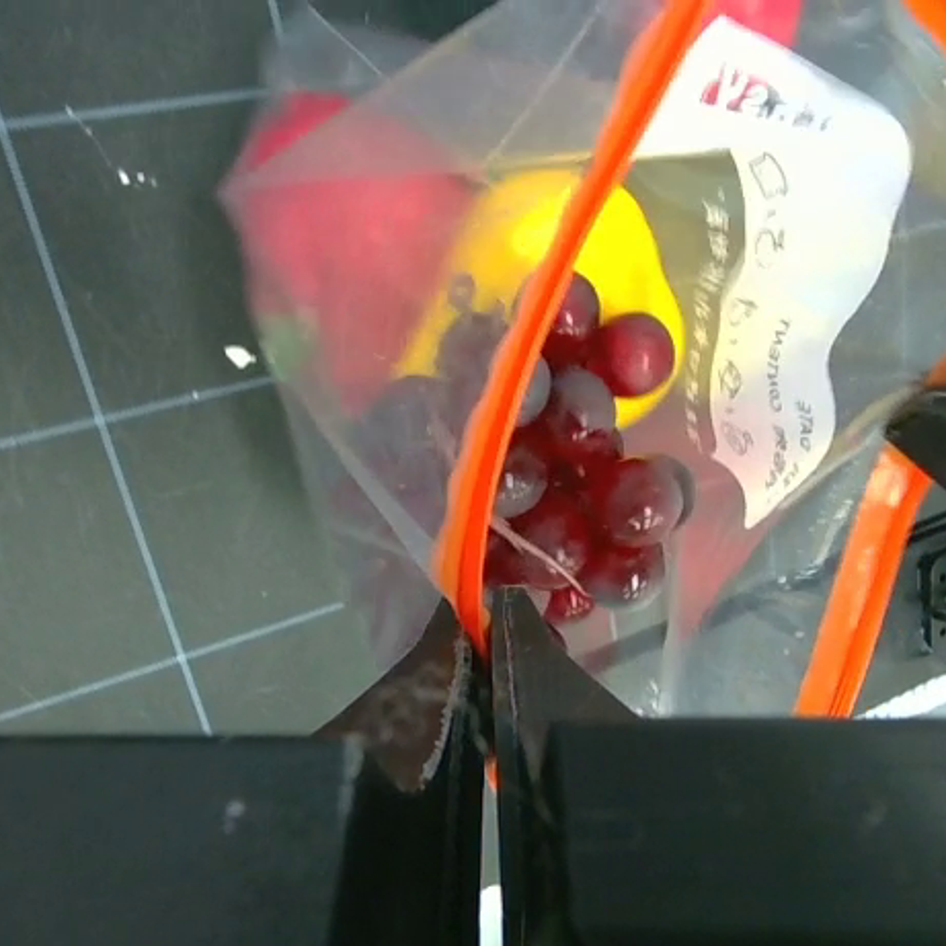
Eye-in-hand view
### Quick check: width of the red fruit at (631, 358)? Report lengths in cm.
1.9

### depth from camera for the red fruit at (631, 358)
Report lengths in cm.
18.3

